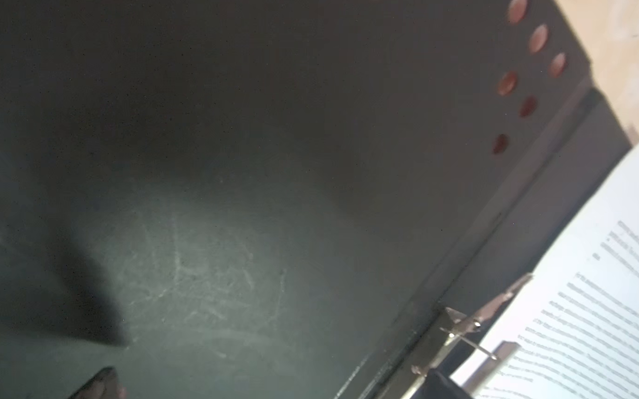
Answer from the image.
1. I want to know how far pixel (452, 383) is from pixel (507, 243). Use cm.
10.1 cm
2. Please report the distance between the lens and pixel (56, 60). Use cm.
6.3 cm
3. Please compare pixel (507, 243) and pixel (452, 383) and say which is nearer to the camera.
Pixel (452, 383)
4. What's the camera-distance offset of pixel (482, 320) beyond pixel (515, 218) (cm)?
2.5 cm
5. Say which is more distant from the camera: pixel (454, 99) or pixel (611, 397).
Pixel (611, 397)
